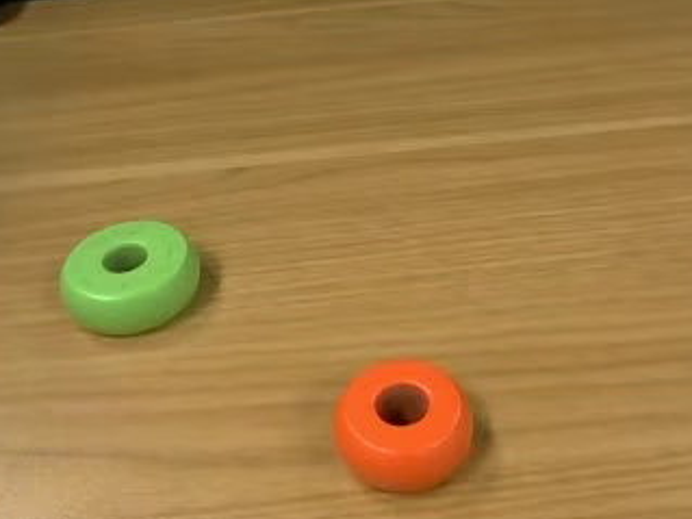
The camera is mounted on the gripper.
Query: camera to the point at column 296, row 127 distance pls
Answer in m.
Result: 0.435 meters, roughly.
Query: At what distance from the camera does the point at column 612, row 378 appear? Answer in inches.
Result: Depth: 11.5 inches.
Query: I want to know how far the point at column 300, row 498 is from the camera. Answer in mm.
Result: Its depth is about 267 millimeters.
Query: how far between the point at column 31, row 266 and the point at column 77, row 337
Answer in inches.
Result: It comes to 2.1 inches.
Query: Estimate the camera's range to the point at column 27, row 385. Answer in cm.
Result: Depth: 31.3 centimeters.
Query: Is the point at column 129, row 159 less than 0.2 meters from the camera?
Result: Nope.
